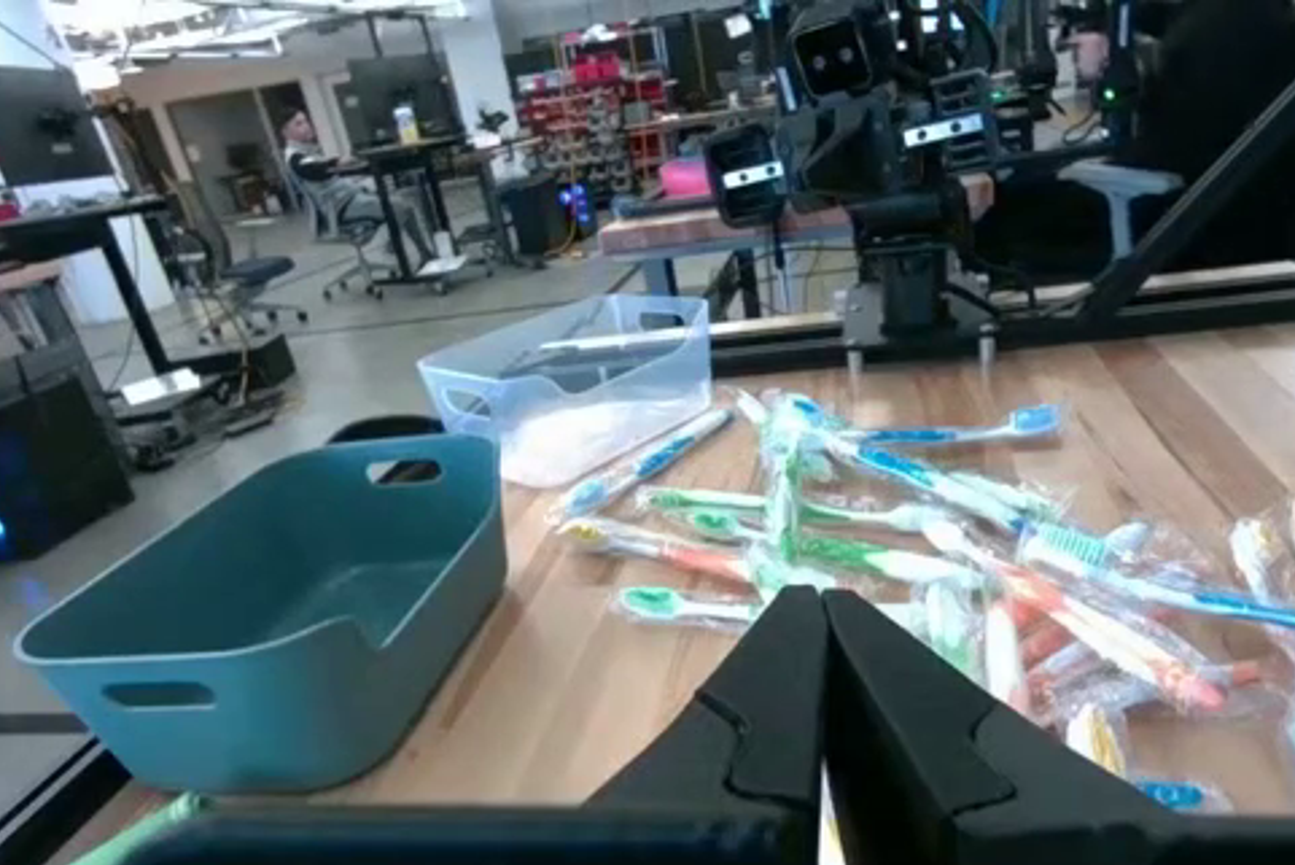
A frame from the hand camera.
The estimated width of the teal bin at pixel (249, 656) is 20.6 centimetres.
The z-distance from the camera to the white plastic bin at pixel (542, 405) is 60.0 centimetres.
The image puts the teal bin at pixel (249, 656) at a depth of 30.8 centimetres.
